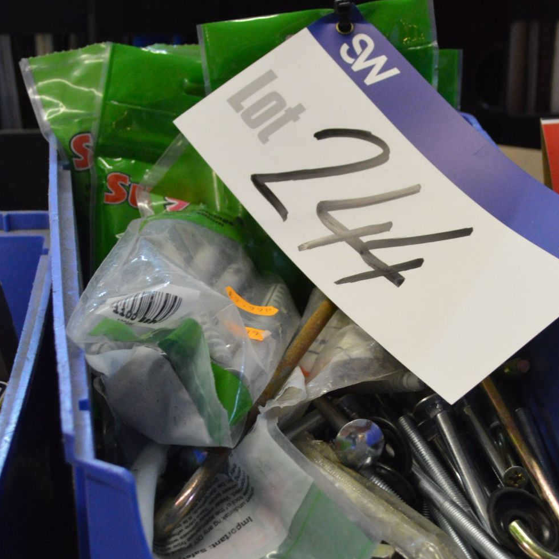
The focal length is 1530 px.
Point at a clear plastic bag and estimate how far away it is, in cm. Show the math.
Location: (182, 327)
Edges: (174, 213), (191, 444)
Apparent size = √((191 − 174)² + (444 − 213)²) = 232 px
Actual size ≈ 10.6 cm
Distance = focal length × actual size / apparent size = 1530 × 10.6 / 232 = 69.9 cm
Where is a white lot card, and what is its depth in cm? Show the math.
Location: (400, 204)
Edges: (232, 79), (551, 320)
Apparent size = √((551 − 232)² + (320 − 79)²) = 400 px
Actual size ≈ 20.4 cm
Distance = focal length × actual size / apparent size = 1530 × 20.4 / 400 = 78.0 cm
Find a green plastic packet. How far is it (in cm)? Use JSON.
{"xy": [249, 50], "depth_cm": 83.4}
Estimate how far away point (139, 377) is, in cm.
68.3
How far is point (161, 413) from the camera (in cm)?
69.0
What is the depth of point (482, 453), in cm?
74.7
